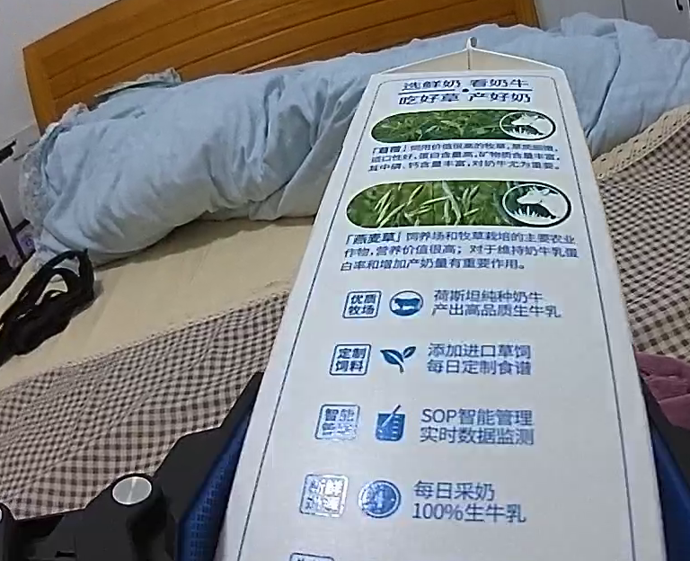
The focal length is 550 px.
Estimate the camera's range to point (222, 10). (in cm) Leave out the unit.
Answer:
159.8
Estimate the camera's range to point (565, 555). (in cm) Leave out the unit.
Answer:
6.8
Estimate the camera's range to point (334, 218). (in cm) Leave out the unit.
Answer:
12.9
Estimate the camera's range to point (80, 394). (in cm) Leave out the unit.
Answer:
66.1
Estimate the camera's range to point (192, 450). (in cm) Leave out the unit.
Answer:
9.0
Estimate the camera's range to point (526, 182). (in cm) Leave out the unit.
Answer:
12.6
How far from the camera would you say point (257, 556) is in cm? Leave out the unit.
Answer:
7.6
